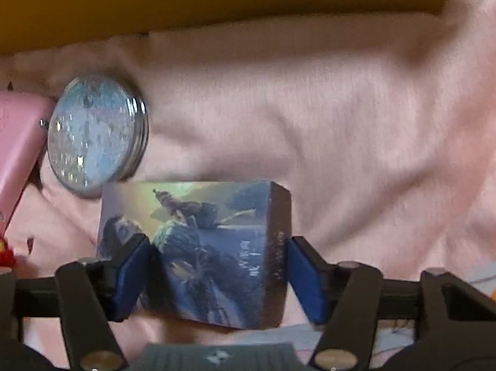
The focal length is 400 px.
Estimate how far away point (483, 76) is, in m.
0.126
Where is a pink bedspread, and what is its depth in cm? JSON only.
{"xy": [465, 138], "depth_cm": 12.7}
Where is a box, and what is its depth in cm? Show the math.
Position in the image: (219, 236)
Endpoints: (191, 319), (195, 182)
Span in the image = sqrt((195 - 191)**2 + (319 - 182)**2) = 137 px
Physical span ~ 4.8 cm
Distance from the camera = focal length * physical span / span in the image = 400 * 4.8 / 137 = 14.0 cm
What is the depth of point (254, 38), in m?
0.183
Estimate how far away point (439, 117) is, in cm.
13.1
